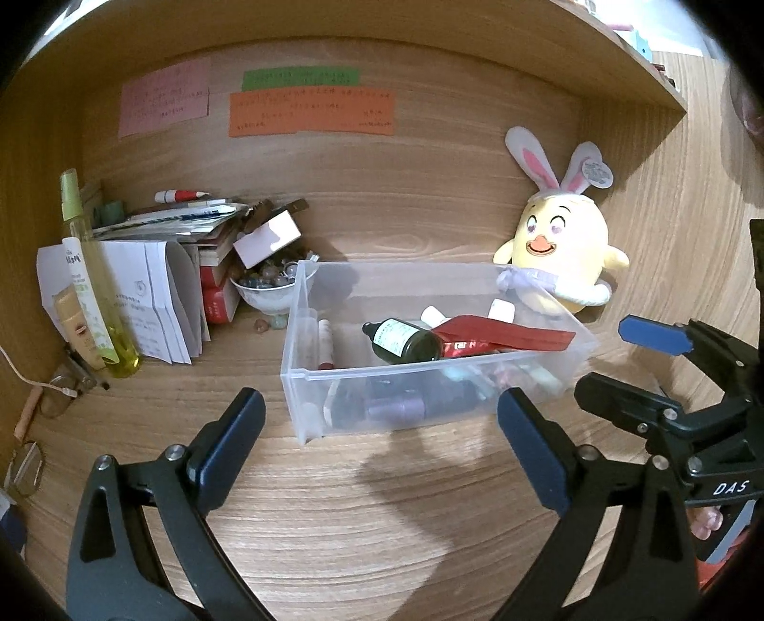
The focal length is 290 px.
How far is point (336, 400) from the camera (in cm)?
18.1
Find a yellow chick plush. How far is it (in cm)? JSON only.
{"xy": [561, 238], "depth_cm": 31.4}
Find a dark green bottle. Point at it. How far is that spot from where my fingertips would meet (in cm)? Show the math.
Where the fingertips would meet: at (380, 385), depth ≈ 13.1 cm
Dark green bottle: at (399, 341), depth ≈ 23.9 cm
Forward = object depth − fingertip depth = 23.9 − 13.1 = 10.8 cm
Right of the fingertips ≈ 1.5 cm
Down from the fingertips ≈ -0.8 cm
Distance = √(forward² + right² + down²) = √(10.8² + 1.5² + (-0.8)²) = 10.9 cm
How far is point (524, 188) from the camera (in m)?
0.400
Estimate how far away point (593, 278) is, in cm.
30.6
